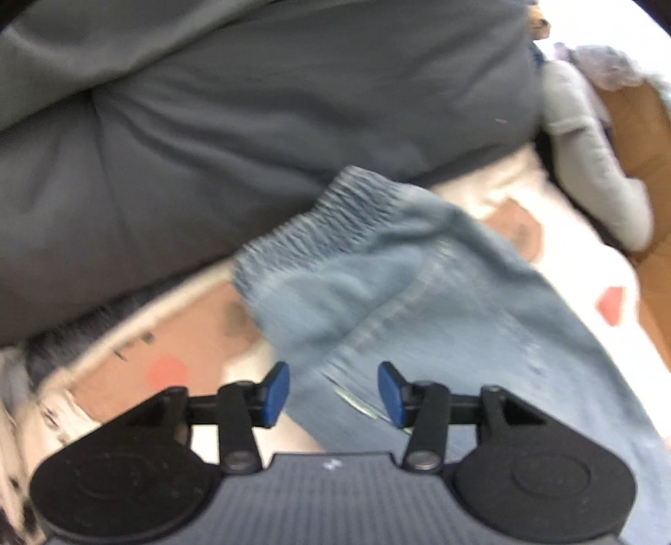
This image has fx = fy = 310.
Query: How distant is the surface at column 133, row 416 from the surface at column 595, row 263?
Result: 0.426 meters
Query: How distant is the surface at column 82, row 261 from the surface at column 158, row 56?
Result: 0.167 meters
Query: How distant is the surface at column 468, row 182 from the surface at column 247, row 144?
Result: 0.230 meters
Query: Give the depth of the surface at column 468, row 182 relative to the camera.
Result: 0.298 meters
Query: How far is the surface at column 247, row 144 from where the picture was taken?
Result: 0.212 meters
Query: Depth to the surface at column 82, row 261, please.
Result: 0.193 meters
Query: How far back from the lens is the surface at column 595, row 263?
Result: 0.267 meters
